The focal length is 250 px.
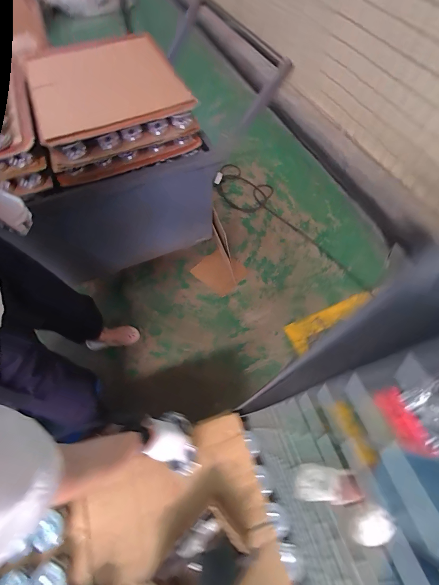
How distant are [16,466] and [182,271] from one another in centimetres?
122.4

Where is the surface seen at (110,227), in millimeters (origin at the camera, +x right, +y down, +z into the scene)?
(-453, -270, 1034)

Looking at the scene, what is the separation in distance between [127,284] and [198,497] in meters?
0.976

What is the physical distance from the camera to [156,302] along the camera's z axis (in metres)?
1.320

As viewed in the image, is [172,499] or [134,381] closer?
[172,499]

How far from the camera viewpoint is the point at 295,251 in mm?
1554

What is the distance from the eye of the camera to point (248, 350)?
4.076 feet

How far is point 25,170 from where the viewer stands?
729 mm

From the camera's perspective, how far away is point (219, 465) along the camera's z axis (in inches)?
28.35

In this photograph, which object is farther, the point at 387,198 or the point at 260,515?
the point at 387,198

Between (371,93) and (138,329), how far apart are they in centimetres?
213.7

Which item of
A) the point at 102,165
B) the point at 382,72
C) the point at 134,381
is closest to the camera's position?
the point at 102,165

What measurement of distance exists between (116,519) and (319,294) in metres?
1.233

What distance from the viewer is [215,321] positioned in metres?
1.304

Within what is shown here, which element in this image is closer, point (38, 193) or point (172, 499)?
point (172, 499)

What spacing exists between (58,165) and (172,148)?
1.201 ft

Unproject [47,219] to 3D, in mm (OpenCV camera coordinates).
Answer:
(-646, -276, 938)

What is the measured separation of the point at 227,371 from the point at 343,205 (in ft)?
4.306

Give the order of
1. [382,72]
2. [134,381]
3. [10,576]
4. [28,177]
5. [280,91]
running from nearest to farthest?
[10,576] → [28,177] → [134,381] → [382,72] → [280,91]

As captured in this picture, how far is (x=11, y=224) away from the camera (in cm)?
53.1

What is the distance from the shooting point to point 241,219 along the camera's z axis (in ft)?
5.278

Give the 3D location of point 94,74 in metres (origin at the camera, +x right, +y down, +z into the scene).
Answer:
(-0.451, -0.785, 0.899)

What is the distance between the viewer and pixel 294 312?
1.324 metres
